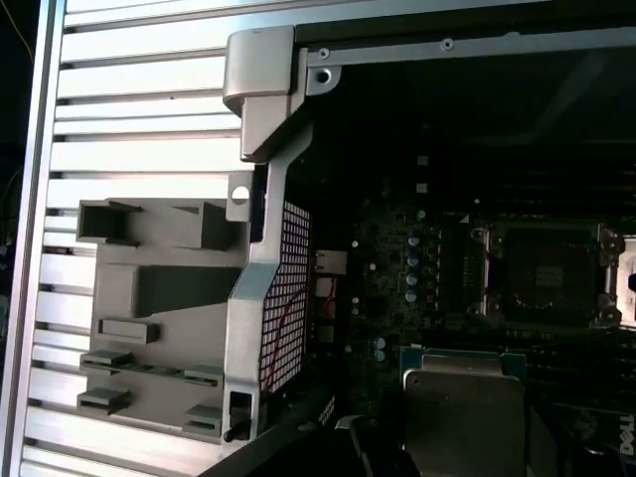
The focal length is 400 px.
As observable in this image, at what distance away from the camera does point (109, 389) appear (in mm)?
267

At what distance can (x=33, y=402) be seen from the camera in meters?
0.30

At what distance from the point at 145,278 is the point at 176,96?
17.5cm

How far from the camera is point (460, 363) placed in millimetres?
141

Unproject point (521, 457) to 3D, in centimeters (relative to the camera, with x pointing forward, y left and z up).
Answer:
(12.4, -6.5, -6.8)

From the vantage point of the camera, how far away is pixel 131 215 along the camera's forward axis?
0.909 feet

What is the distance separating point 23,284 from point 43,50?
193mm

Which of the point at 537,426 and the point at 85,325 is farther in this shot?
the point at 85,325

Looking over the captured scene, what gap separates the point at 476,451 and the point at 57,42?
0.40 meters

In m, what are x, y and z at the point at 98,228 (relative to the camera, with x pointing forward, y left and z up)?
(0.266, 0.148, 0.011)

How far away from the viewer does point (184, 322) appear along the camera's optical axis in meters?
0.26

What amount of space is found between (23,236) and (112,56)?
16.0 cm

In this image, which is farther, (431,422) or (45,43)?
(45,43)

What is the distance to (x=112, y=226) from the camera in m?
0.27

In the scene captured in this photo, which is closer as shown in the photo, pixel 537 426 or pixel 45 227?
pixel 537 426

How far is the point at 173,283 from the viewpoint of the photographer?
0.18m

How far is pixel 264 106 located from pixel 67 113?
255mm

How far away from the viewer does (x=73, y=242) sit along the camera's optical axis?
0.31 metres

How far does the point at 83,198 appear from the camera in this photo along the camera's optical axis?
30.4 cm

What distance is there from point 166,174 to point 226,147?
5.0cm

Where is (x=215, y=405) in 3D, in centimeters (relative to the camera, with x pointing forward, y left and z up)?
(24.4, 6.4, -10.1)
